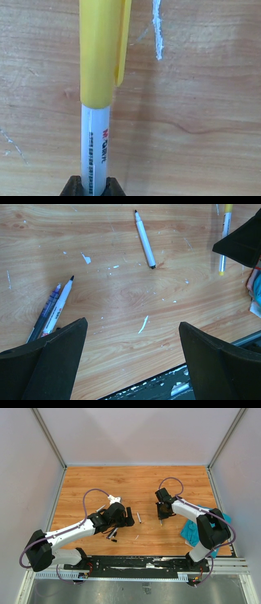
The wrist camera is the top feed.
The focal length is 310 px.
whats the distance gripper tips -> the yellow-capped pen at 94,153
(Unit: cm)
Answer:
3.8 centimeters
